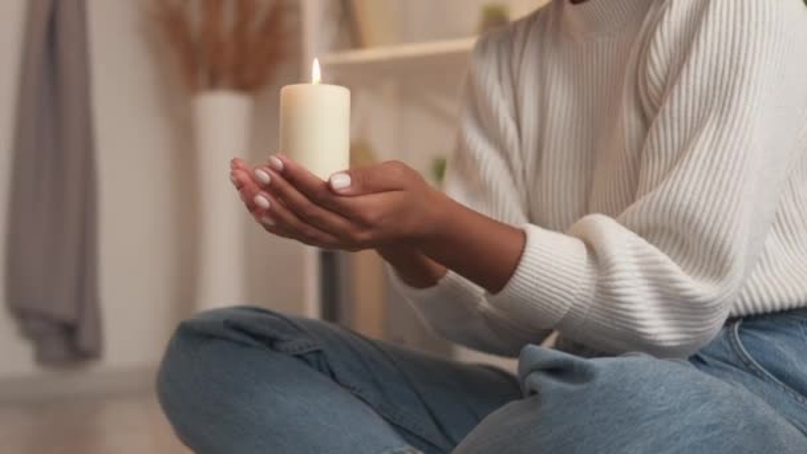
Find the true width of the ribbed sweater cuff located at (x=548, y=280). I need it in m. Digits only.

0.08

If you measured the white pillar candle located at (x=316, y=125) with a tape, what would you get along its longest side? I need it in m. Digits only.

0.11

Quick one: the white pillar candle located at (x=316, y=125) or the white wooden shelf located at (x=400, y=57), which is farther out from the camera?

white wooden shelf

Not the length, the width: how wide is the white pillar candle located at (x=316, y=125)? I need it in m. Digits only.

0.06

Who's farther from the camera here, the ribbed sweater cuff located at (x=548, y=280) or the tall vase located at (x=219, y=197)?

tall vase

